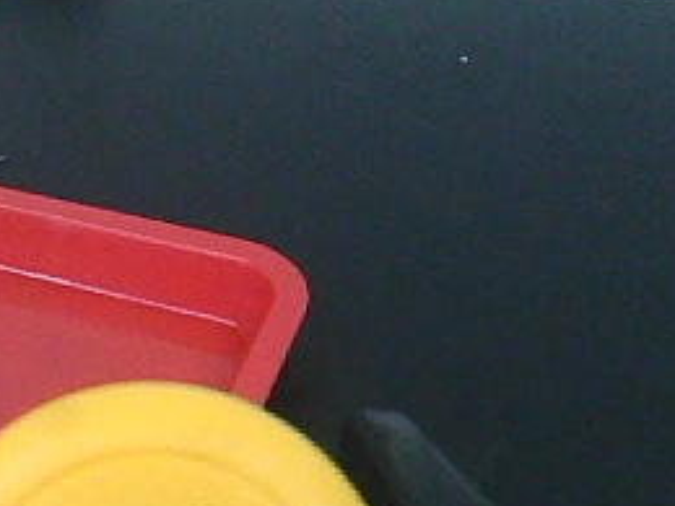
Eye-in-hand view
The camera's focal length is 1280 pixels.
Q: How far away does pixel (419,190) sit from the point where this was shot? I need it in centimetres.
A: about 66.2 centimetres
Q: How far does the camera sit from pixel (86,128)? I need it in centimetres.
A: about 68.9 centimetres
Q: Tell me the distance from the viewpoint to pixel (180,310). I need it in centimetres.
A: about 56.7 centimetres
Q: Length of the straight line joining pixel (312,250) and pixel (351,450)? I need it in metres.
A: about 0.504 metres
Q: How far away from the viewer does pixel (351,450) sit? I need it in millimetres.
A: about 112 millimetres
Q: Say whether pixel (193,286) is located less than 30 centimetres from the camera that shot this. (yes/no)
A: no
